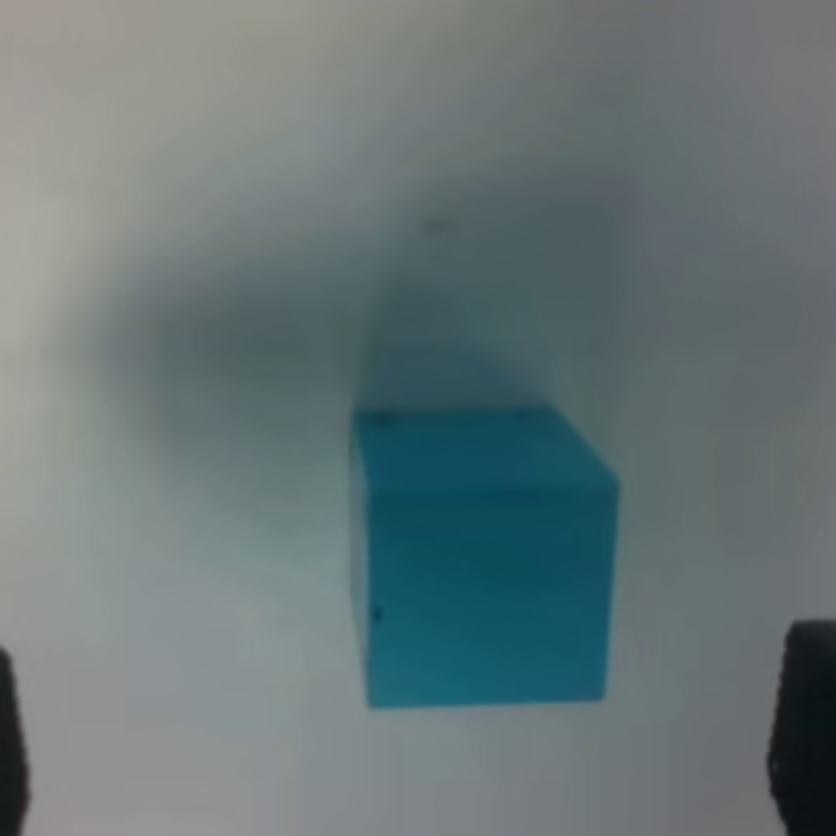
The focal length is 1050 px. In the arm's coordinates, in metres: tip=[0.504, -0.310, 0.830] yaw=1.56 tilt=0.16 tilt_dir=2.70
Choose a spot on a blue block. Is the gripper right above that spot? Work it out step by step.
Blue block: pixel (485, 509)
Where the gripper would land: (359, 575)
Offset right in the image ~ 0.018 m
Offset up in the image ~ 0.010 m
Image right, in the arm's axes = (cos(yaw), sin(yaw)) = (cos(1.56), sin(1.56)) = (0.011, 1.000)
Image up, in the arm's axes = (-sin(yaw), cos(yaw)) = (-1.000, 0.011)
Move = offset right * image right + offset up * image up = 0.018 * (0.011, 1.000) + 0.010 * (-1.000, 0.011) = (-0.010, 0.018) m
New position = tip + move = (0.504, -0.310) + (-0.010, 0.018) = (0.494, -0.292) m
Length of the move = sqrt((-0.010)**2 + 0.018**2) = 0.021 m
Lined up (within 0.02 m)? 0.021 >= 0.02, so no
